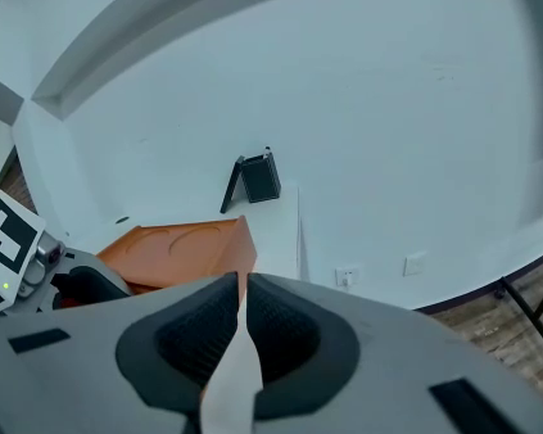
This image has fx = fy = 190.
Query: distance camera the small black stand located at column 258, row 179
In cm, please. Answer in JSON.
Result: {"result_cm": 54.1}
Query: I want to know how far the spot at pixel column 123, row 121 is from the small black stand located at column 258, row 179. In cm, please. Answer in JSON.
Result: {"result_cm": 67.5}
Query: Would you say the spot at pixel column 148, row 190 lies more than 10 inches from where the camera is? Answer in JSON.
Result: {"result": true}
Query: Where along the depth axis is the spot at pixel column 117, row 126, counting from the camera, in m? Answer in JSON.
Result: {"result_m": 0.640}
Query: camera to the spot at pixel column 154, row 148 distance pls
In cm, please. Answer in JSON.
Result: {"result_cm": 66.5}
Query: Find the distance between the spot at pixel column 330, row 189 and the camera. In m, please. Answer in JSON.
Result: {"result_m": 0.661}
